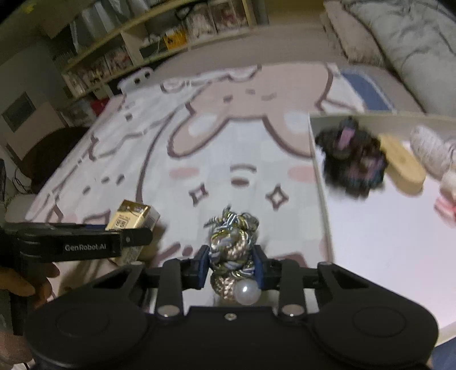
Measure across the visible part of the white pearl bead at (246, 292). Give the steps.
Actual span ~ 1.6 cm
Edges: (233, 292), (261, 292)
Span in pixels = 261 - 233 = 28 px
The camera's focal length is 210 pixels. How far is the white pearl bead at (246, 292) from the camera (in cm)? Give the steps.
Depth = focal length * actual span / span in pixels = 210 * 1.6 / 28 = 12.0 cm
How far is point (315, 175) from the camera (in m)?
0.250
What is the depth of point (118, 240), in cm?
14.8
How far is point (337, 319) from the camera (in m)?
0.048
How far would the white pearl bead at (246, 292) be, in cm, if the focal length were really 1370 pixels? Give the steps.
Depth = focal length * actual span / span in pixels = 1370 * 1.6 / 28 = 78.3 cm
